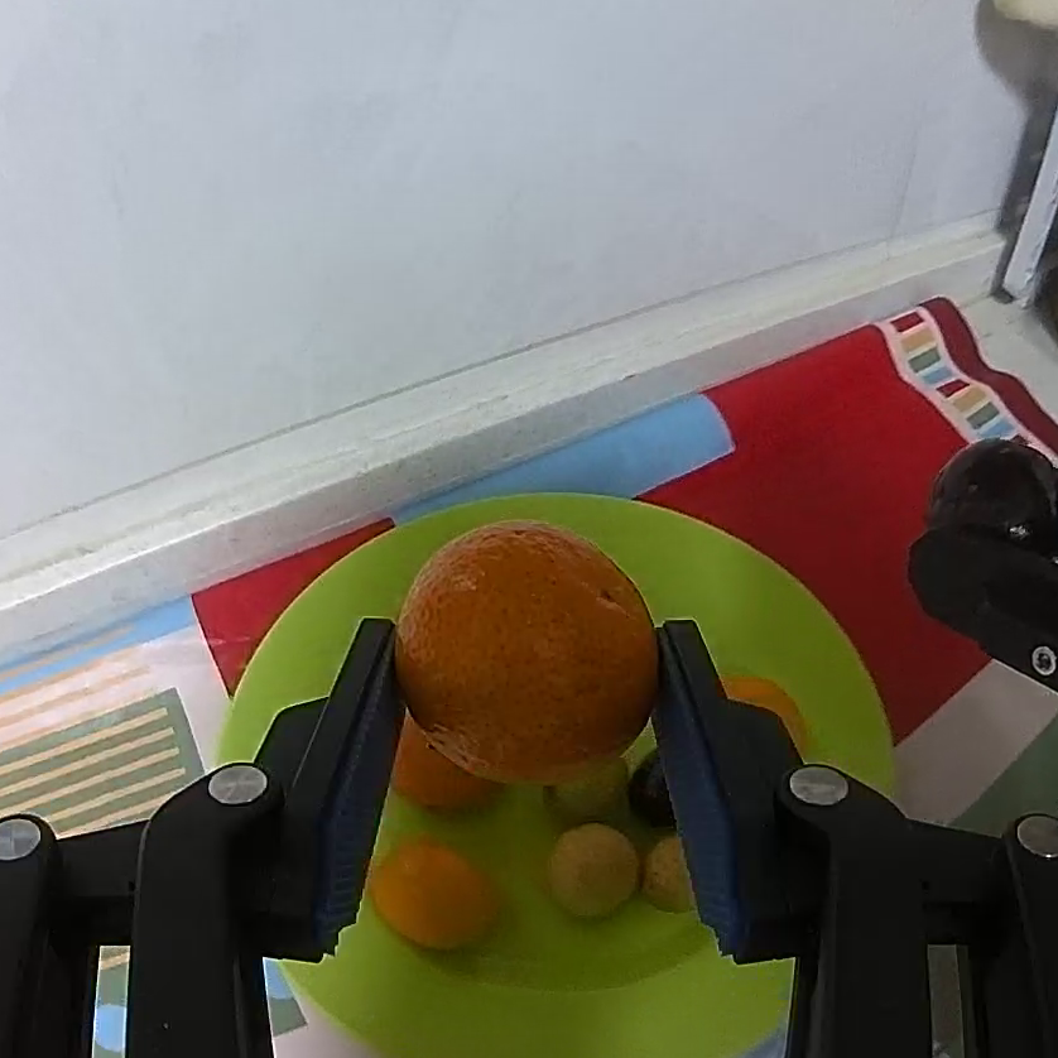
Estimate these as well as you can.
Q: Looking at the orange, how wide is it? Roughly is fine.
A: ~4cm.
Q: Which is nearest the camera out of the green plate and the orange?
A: The orange.
